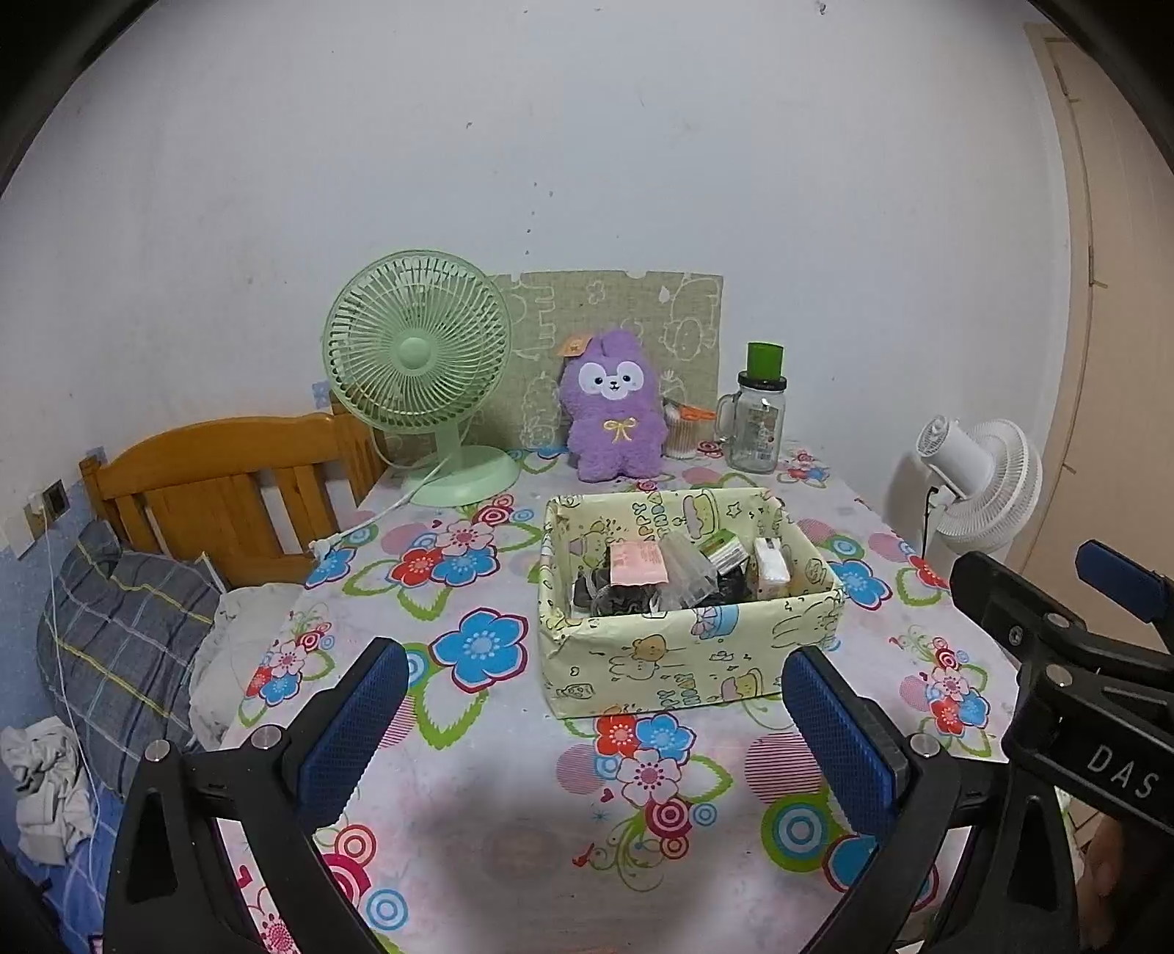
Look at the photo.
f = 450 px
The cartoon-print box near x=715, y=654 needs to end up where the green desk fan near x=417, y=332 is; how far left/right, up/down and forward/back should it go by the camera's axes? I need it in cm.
26 centimetres to the left, then 28 centimetres up, then 16 centimetres forward
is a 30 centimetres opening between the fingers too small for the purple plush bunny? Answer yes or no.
no
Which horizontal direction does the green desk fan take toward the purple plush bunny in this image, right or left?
right
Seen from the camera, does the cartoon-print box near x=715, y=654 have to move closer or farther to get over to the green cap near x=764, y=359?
farther
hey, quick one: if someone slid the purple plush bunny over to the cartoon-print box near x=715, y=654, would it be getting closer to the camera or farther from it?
closer
